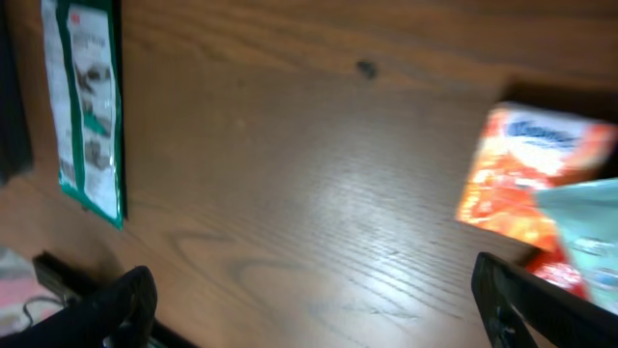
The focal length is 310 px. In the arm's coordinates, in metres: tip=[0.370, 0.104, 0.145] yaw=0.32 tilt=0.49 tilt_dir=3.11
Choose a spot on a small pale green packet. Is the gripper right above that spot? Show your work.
Small pale green packet: at (80, 20)
Going straight down, the gripper lands at: (402, 170)
Error right in the image ≈ -0.340 m
Error up in the image ≈ 0.126 m
Image right, in the arm's axes = (cos(yaw), sin(yaw)) = (cos(0.32), sin(0.32)) = (0.949, 0.315)
Image up, in the arm's axes = (-sin(yaw), cos(yaw)) = (-0.315, 0.949)
Move = error right · image right + error up · image up = -0.340 · (0.949, 0.315) + 0.126 · (-0.315, 0.949) = (-0.362, 0.012) m
Goal = tip + move = (0.370, 0.104) + (-0.362, 0.012) = (0.008, 0.116) m
Length of the move = √((-0.362)² + 0.012²) = 0.362 m
Lined up (within 0.02 m)? 0.362 ≥ 0.02, so no
